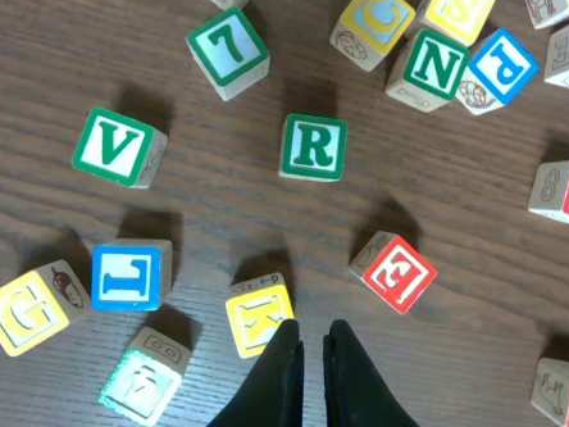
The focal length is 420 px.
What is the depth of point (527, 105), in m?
0.250
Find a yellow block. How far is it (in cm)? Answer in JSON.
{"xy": [21, 312], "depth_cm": 18.6}
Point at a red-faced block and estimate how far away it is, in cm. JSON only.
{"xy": [391, 267], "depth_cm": 20.9}
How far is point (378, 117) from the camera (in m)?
0.238
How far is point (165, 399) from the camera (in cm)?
19.6
